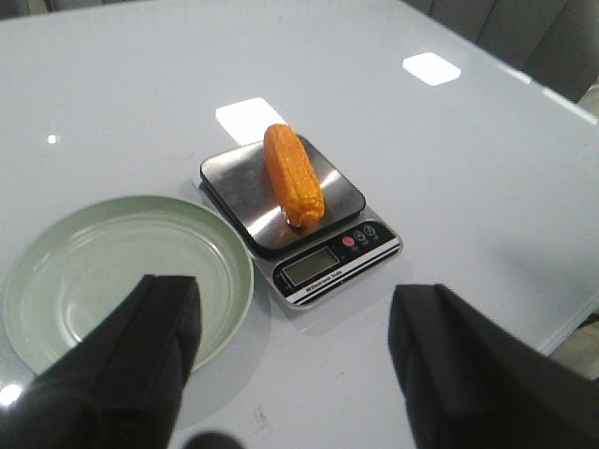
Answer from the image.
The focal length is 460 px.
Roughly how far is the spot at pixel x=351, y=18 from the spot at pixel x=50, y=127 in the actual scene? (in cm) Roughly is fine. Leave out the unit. 58
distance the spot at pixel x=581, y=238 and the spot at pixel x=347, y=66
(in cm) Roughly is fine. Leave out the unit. 42
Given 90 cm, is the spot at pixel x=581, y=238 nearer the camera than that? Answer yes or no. Yes
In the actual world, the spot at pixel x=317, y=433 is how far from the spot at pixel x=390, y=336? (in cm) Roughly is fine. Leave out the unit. 27
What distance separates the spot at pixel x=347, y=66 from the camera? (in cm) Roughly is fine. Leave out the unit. 75
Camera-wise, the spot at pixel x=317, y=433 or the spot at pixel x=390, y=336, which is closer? spot at pixel x=390, y=336
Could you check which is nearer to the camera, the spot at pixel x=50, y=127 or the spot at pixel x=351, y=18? spot at pixel x=50, y=127
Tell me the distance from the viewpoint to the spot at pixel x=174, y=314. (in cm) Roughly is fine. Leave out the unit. 10
